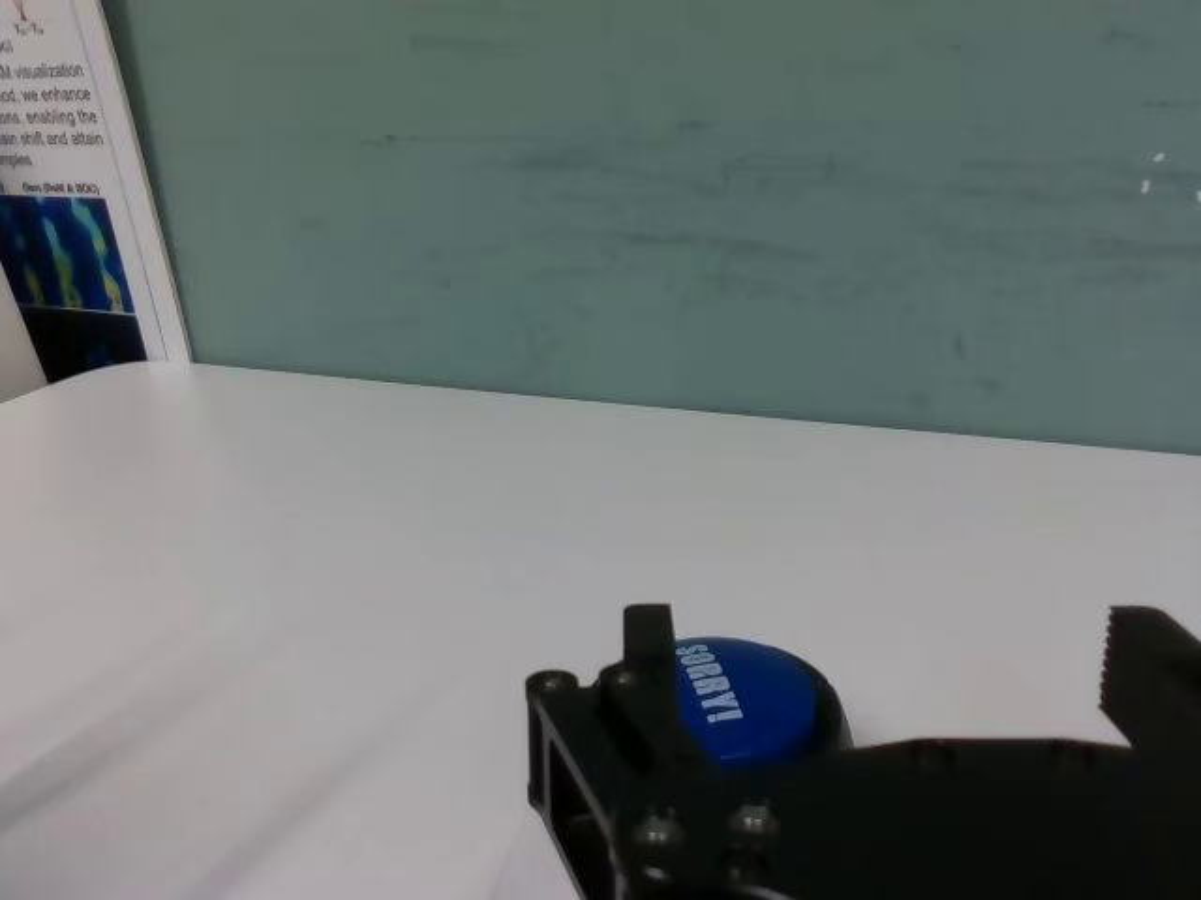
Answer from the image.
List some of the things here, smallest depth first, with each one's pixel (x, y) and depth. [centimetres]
- blue button: [745, 702]; 32.6 cm
- white poster board: [79, 229]; 83.4 cm

